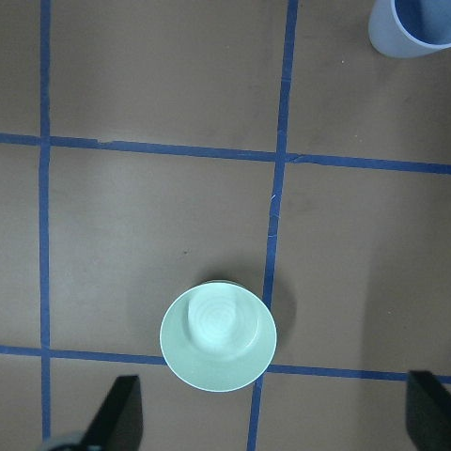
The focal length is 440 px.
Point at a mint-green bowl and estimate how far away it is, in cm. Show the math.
Position in the image: (219, 329)
Opposite edges: (178, 297), (258, 377)
Span in the image = √((258 - 178)² + (377 - 297)²) = 113 px
Physical span ≈ 11.7 cm
Depth = focal length · physical span / span in the image = 440 · 11.7 / 113 = 45.6 cm
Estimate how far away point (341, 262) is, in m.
0.472
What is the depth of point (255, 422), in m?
0.511
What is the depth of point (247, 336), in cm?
48.5
